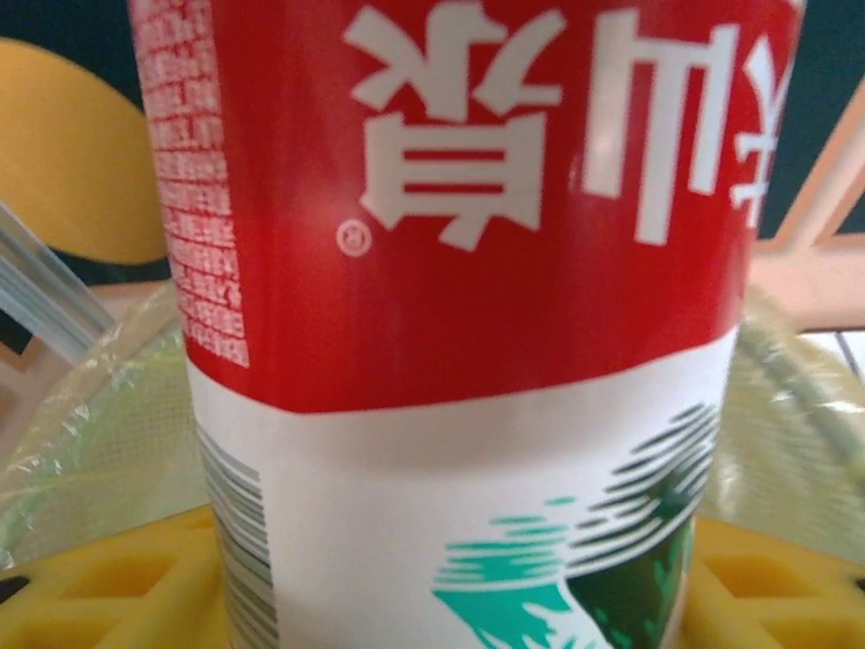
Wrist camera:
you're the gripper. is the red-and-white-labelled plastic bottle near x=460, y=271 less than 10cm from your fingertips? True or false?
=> true
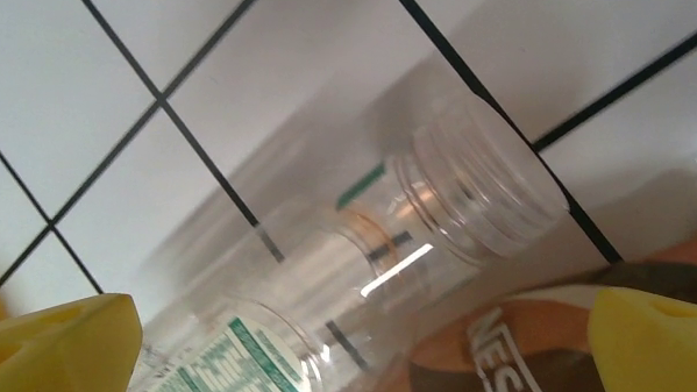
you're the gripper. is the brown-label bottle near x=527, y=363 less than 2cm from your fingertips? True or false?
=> false
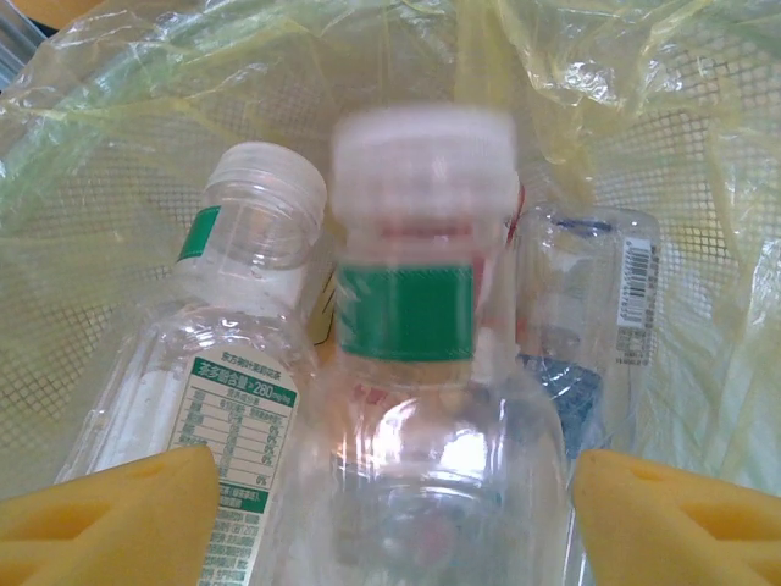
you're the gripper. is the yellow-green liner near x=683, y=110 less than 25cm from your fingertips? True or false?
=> true
